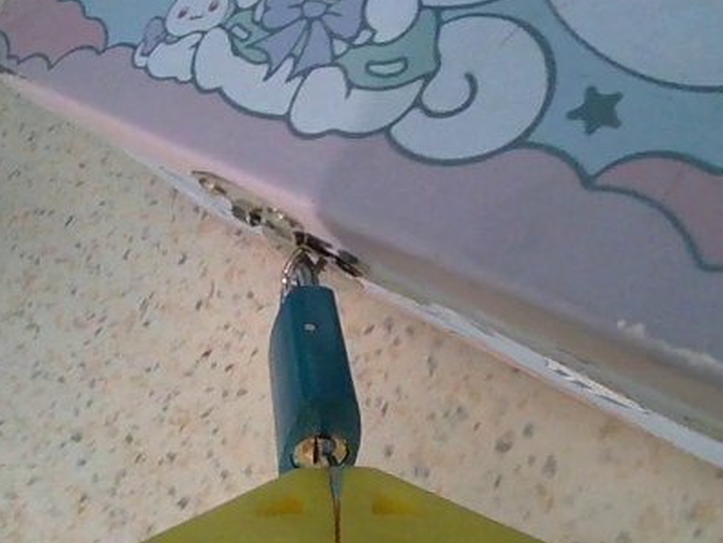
Q: Checking: how far is the key near (336, 480) from my camera right now?
(a) 5 cm
(b) 9 cm
A: (b)
Q: Which one is more in the foreground, point (598, 235) or the small teal padlock near (315, 372)?
(a) point (598, 235)
(b) the small teal padlock near (315, 372)
A: (a)
Q: Quick one: depth of point (246, 372)?
(a) 18 cm
(b) 8 cm
(c) 40 cm
(d) 4 cm
A: (a)
Q: What's the range from the camera to point (368, 128)?
(a) 5 cm
(b) 9 cm
(c) 3 cm
A: (b)
